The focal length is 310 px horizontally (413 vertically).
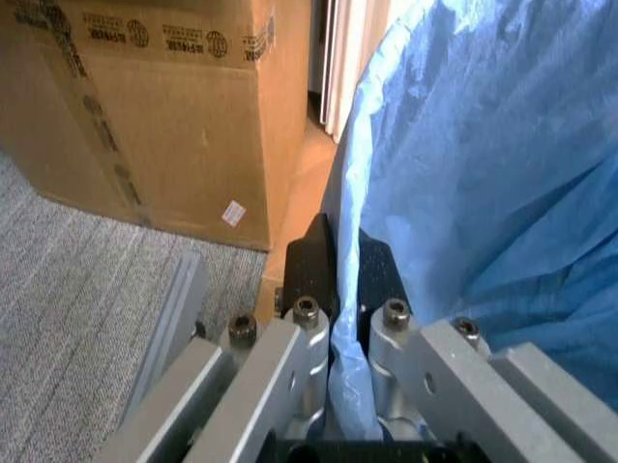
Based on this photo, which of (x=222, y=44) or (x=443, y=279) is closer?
(x=443, y=279)

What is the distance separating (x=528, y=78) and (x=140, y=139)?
1.664ft

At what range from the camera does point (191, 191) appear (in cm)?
54.8

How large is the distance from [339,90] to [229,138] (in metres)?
0.352

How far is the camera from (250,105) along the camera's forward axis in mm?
435

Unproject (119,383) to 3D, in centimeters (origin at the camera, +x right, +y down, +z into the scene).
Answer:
(-29.9, 17.9, 48.8)

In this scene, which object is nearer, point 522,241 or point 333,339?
point 333,339

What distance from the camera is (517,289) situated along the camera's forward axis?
0.238 m

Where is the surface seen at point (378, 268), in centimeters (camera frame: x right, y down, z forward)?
(2.4, 1.0, 11.0)

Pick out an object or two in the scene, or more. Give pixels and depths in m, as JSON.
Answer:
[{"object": "cardboard box", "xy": [174, 106], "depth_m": 0.450}, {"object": "little white sticker", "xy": [234, 213], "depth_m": 0.565}]

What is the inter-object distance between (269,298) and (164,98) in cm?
30.0

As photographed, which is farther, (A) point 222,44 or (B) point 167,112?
(B) point 167,112

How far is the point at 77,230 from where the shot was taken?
628mm

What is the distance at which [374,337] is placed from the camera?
3.57 inches

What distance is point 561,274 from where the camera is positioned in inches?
8.38

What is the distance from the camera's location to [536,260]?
221 mm

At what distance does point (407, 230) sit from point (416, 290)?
0.162 ft

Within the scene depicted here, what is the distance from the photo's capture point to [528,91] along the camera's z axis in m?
0.176
